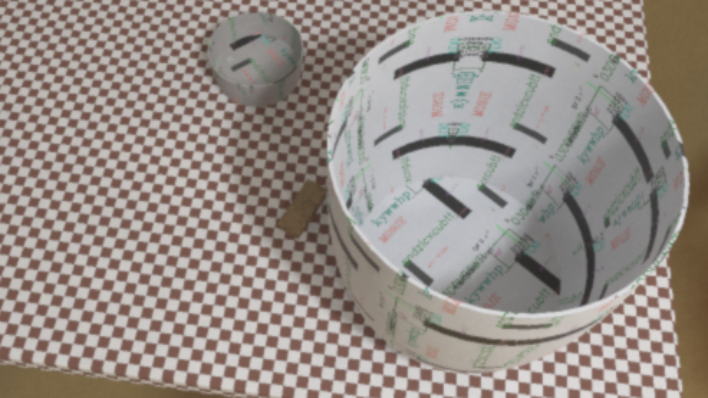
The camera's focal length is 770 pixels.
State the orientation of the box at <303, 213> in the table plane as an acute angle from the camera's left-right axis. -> about 61 deg
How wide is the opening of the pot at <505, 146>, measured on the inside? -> about 249 millimeters
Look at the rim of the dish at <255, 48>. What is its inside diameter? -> about 99 millimeters
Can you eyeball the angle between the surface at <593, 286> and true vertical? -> about 11 deg
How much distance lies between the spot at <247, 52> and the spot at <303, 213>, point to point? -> about 213 millimeters
